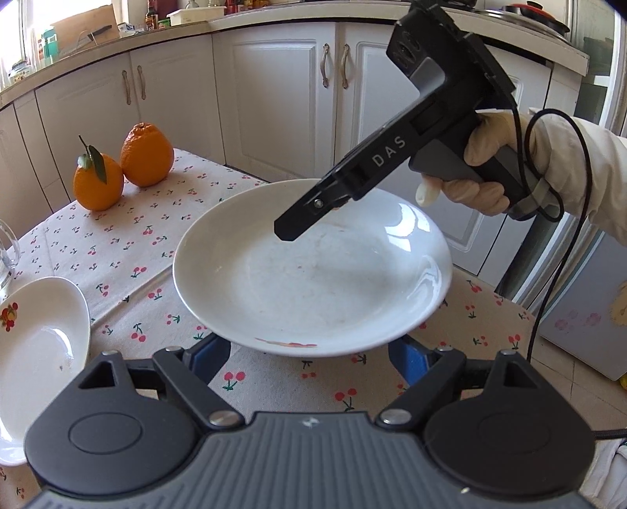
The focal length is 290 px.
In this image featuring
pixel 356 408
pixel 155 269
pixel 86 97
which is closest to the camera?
pixel 356 408

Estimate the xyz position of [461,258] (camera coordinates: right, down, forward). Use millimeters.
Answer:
(480, -16, 846)

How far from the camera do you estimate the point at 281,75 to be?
847 mm

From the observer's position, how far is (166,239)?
28.3 cm

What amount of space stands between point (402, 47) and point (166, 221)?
29.2cm

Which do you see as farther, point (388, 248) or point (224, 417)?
point (388, 248)

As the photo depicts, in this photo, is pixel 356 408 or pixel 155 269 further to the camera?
pixel 155 269

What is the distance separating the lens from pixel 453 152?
16.5 centimetres

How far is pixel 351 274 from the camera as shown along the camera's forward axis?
0.596 feet

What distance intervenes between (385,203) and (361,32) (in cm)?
71.1

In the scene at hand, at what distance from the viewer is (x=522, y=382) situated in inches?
2.70

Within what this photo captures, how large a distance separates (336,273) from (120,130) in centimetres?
110.8

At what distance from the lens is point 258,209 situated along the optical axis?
0.215 meters

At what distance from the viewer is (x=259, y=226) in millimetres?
211

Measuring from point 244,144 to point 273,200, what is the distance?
111.4 cm

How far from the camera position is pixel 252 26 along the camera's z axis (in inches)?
30.30

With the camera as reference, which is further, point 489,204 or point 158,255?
point 158,255

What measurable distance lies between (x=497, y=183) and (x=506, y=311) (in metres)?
0.114

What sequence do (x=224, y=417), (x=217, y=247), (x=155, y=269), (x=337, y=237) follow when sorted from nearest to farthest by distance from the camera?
(x=224, y=417)
(x=217, y=247)
(x=337, y=237)
(x=155, y=269)

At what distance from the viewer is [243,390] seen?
0.173m

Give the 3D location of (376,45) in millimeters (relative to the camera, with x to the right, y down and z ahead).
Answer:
(175, -584, 609)

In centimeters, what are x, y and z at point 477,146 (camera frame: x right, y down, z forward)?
(10.5, -7.4, 15.2)

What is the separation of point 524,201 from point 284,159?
1025mm
